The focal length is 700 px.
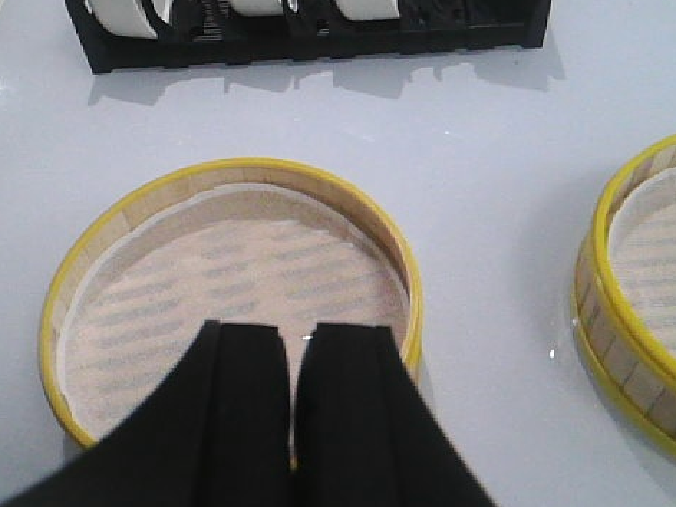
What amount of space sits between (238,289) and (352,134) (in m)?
0.18

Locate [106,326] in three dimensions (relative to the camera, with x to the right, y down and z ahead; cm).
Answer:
(-14.6, 4.6, 44.1)

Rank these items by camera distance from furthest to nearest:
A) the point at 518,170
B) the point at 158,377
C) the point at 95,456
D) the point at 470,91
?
the point at 470,91 > the point at 518,170 > the point at 158,377 > the point at 95,456

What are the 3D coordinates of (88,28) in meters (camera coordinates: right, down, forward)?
(-0.214, -0.193, 0.586)

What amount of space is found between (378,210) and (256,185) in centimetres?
9.4

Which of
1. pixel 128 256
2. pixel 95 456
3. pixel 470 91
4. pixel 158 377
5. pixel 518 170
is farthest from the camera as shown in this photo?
pixel 470 91

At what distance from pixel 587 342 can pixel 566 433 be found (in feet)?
0.17

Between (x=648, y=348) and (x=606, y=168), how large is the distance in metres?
0.20

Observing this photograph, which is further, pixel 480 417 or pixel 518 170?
pixel 518 170

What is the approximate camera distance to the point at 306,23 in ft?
1.97

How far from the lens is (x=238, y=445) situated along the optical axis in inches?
3.32

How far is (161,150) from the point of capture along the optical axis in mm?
562

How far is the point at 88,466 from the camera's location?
0.247 ft

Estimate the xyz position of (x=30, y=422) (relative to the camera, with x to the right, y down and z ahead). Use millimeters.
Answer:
(-189, 104, 431)

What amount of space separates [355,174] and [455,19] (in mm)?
178

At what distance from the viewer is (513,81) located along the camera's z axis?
0.58 metres

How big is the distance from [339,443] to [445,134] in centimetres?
49.1

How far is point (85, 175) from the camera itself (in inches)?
21.65

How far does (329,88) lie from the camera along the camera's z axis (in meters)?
0.59

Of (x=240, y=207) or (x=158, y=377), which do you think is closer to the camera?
(x=158, y=377)

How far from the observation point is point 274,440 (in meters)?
0.09

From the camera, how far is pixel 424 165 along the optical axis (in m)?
0.54

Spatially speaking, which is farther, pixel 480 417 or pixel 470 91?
pixel 470 91
